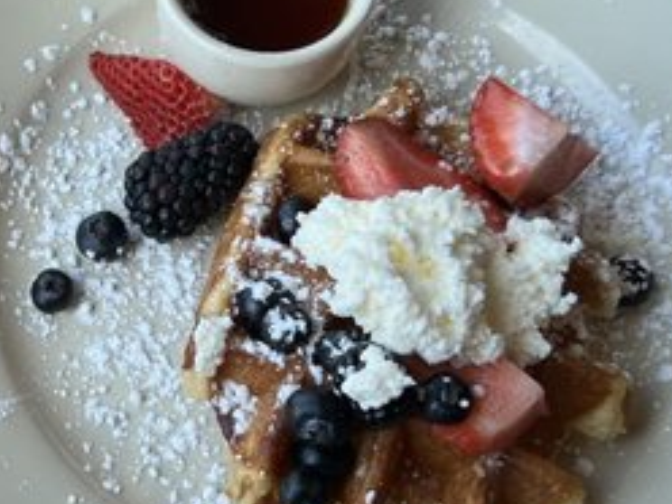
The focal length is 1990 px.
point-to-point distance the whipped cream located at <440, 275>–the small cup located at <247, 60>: 9.1cm.
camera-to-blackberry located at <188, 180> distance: 50.6cm.
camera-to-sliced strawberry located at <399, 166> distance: 48.4cm.
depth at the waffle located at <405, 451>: 47.1cm.
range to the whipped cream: 45.2cm.
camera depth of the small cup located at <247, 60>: 51.6cm.
